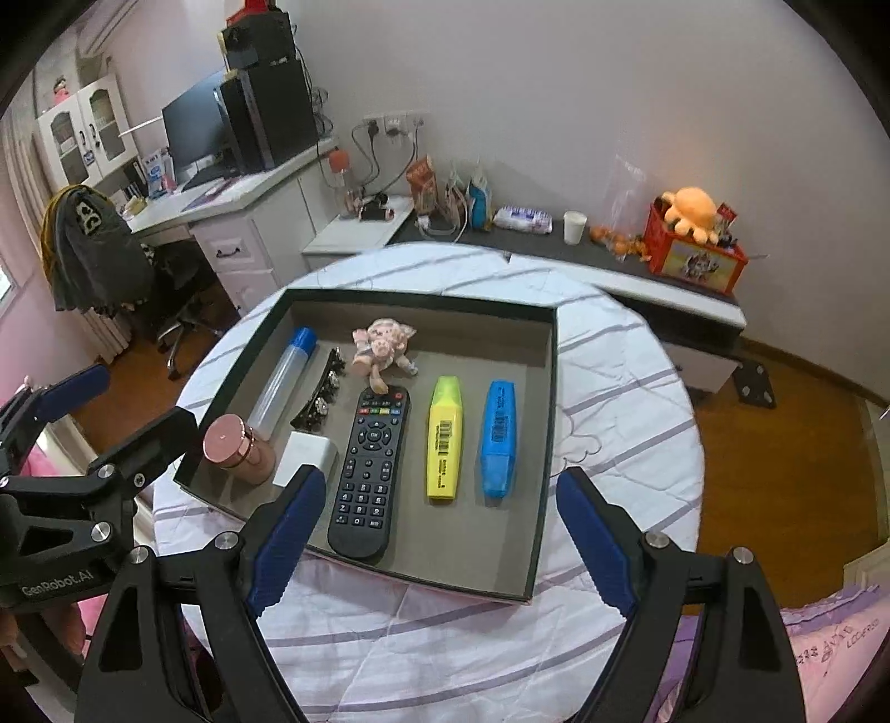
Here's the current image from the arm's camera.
I'm about to grab the yellow highlighter at 446,407. How wide is it? Tell me briefly. 2.6 centimetres
Tell me how far into the scene the yellow highlighter at 446,407 sits, measured from the camera. Tell me briefly. 27.5 centimetres, roughly.
gripper aperture needed for the blue highlighter at 499,422? Tell me briefly. I'd put it at 2.7 centimetres.
